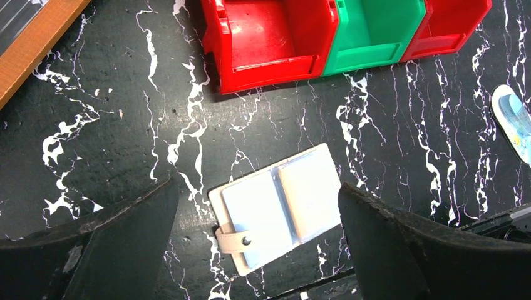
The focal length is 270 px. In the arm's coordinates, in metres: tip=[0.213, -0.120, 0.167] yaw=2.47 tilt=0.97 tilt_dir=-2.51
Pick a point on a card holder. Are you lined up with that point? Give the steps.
Card holder: at (275, 206)
Spot straight below the gripper: (207, 174)
Gap right in the image ≈ 0.076 m
Gap up in the image ≈ -0.036 m
Image right, in the arm's axes = (cos(yaw), sin(yaw)) = (cos(2.47), sin(2.47)) = (-0.783, 0.622)
Image up, in the arm's axes = (-sin(yaw), cos(yaw)) = (-0.622, -0.783)
Move = gap right × image right + gap up × image up = 0.076 × (-0.783, 0.622) + (-0.036) × (-0.622, -0.783) = (-0.037, 0.075) m
New position = tip + move = (0.213, -0.120) + (-0.037, 0.075) = (0.176, -0.045) m
Distance to move = √((-0.037)² + 0.075²) = 0.084 m
Lined up (within 0.02 m)? 0.084 ≥ 0.02, so no
